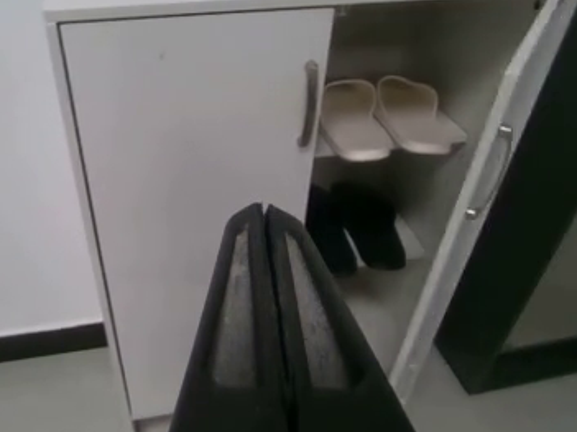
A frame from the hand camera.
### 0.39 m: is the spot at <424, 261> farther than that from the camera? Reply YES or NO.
YES

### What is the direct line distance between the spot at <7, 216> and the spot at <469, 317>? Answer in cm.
Just about 70.4 cm.

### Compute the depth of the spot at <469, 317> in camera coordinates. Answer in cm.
Maybe 87.3 cm.

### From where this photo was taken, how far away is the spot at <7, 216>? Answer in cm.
About 69.6 cm from the camera.

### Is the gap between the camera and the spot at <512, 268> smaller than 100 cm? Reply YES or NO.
YES

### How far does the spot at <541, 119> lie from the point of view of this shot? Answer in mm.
Approximately 702 mm.

